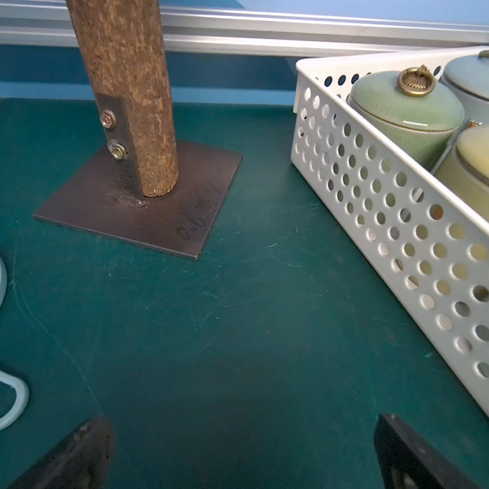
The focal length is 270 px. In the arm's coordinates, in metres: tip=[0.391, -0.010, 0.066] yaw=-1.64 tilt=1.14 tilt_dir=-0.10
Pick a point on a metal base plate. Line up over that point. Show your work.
Metal base plate: at (170, 226)
Where the gripper would land: (239, 445)
Gap right in the image: about -0.057 m
Gap up in the image: about 0.139 m
Image right, in the arm's axes = (cos(yaw), sin(yaw)) = (cos(-1.64), sin(-1.64)) = (-0.069, -0.998)
Image up, in the arm's axes = (-sin(yaw), cos(yaw)) = (0.998, -0.069)
Move = gap right * image right + gap up * image up = -0.057 * (-0.069, -0.998) + 0.139 * (0.998, -0.069) = (0.143, 0.047) m
Goal = tip + move = (0.391, -0.010) + (0.143, 0.047) = (0.534, 0.037) m
Length of the move = sqrt(0.143^2 + 0.047^2) = 0.151 m
Lined up before the move (within 0.02 m)? 0.151 >= 0.02, so no
